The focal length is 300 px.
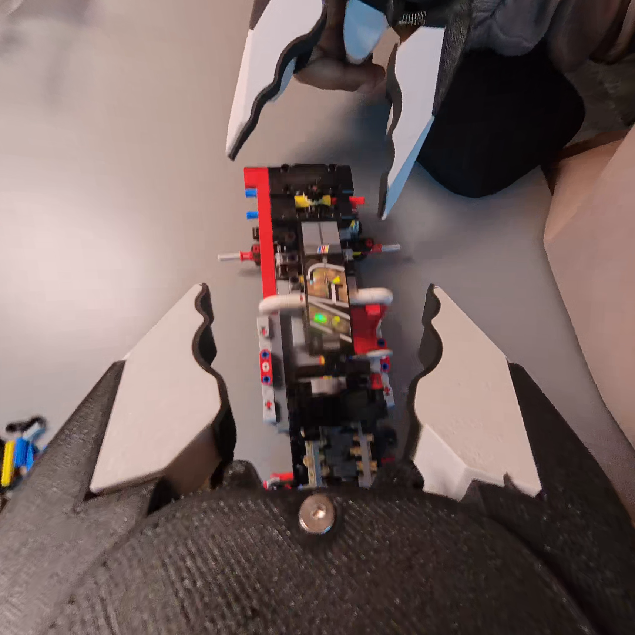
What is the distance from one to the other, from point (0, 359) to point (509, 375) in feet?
0.938

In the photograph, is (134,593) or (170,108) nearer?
(134,593)

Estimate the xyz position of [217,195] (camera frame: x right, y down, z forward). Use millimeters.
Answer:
(-81, -99, 239)

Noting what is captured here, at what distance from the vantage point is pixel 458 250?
0.825ft

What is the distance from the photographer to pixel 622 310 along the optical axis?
213 mm

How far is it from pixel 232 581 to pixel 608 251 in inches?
11.62

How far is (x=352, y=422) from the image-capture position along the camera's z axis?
6.46 inches

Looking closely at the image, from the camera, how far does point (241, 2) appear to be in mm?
281

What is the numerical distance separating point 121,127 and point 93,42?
9.3cm

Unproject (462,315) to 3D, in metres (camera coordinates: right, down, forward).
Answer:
(0.053, -0.001, 0.107)

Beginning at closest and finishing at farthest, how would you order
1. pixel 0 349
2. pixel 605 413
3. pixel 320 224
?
pixel 320 224, pixel 0 349, pixel 605 413

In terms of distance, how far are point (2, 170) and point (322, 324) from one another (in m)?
0.275

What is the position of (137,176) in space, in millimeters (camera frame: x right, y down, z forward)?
(-143, -112, 235)

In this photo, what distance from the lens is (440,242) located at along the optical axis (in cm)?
25.1

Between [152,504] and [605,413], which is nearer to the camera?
[152,504]

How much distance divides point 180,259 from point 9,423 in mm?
143

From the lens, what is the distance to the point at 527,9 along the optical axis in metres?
0.221

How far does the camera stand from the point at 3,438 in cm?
19.0

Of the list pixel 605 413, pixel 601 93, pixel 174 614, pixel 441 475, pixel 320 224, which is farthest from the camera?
pixel 601 93

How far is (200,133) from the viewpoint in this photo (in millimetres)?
248

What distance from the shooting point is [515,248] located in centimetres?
25.7

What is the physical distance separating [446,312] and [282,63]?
165mm

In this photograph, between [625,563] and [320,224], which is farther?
[320,224]
